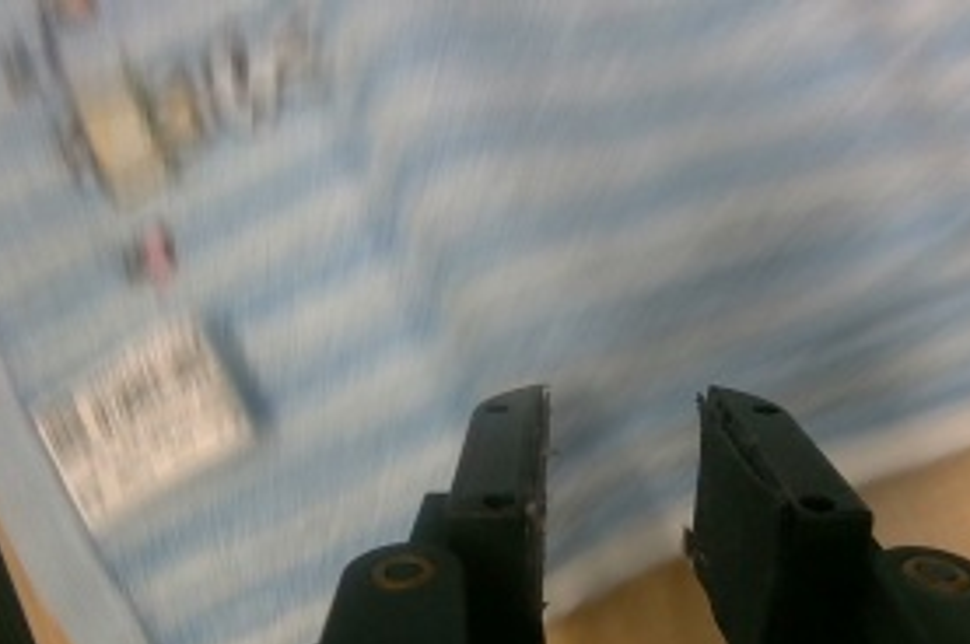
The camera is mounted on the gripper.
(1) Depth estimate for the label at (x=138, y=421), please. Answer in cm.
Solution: 15.6 centimeters
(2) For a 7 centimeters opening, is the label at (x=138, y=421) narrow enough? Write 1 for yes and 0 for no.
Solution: 1
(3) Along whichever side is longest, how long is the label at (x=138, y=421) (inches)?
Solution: 1.7 inches
